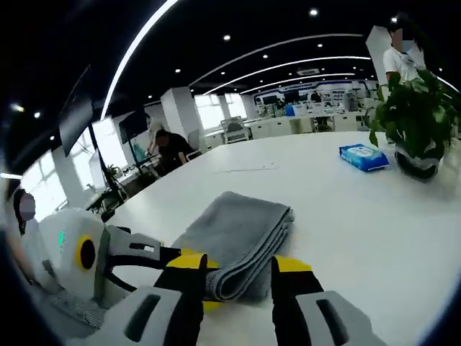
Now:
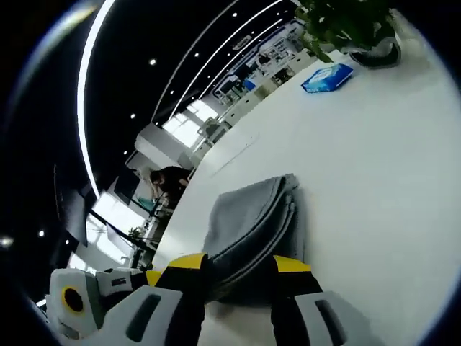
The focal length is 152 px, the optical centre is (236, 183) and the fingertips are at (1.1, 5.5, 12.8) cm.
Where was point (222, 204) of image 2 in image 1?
[227, 200]
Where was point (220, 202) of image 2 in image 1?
[225, 197]
